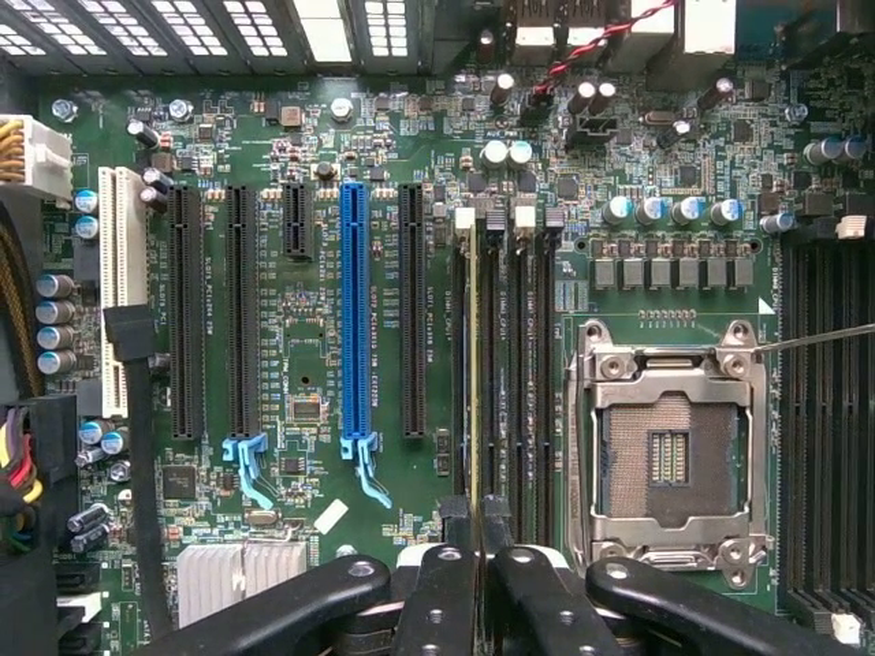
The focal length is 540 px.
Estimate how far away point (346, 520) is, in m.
0.200
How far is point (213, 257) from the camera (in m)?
0.197
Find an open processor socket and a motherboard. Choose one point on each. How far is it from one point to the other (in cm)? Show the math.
Open processor socket: pixel (670, 458), depth ≈ 20.0 cm
Motherboard: pixel (316, 356), depth ≈ 19.9 cm
Difference across the image ≈ 13.7 cm
Depth difference = 20.0 - 19.9 = 0.1 cm
Straight-line distance = sqrt(difference across the image^2 + depth difference^2) = sqrt(13.7^2 + 0.1^2) = 13.7 cm
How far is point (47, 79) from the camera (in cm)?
19.3
